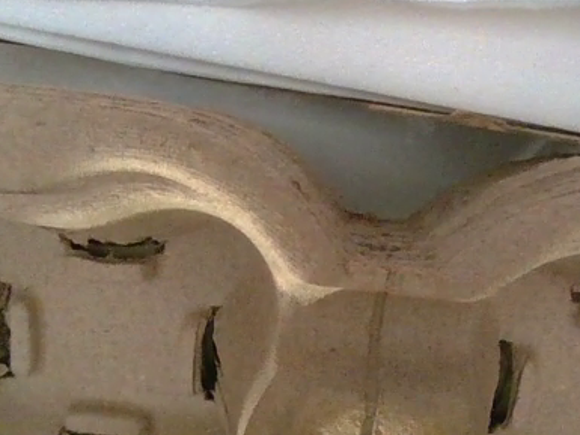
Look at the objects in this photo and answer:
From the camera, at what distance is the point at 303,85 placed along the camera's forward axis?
118mm

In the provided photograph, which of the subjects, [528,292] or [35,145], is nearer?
[35,145]

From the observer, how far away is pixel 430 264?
8.2 cm

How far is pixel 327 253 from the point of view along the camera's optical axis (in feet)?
0.266

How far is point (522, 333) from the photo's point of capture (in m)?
0.119

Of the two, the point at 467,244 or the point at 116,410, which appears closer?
the point at 467,244

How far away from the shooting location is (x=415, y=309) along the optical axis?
0.278 ft

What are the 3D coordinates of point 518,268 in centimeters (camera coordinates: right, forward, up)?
(3.2, 8.0, -0.7)

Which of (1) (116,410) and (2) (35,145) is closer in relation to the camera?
(2) (35,145)

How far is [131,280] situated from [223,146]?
5.6 centimetres

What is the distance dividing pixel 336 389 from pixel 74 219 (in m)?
0.045

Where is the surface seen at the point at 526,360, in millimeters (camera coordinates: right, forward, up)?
(50, 120, -30)

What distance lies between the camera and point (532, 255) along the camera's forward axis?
8.0cm

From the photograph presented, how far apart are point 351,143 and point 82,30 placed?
6.2cm

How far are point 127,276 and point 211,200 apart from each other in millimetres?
52

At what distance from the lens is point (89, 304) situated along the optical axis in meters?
0.126

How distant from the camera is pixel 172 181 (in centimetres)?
8.1

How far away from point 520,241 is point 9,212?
7.2 centimetres

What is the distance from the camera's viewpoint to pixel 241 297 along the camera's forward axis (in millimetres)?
117

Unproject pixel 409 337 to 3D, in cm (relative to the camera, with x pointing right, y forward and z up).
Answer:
(1.7, 8.5, -1.8)
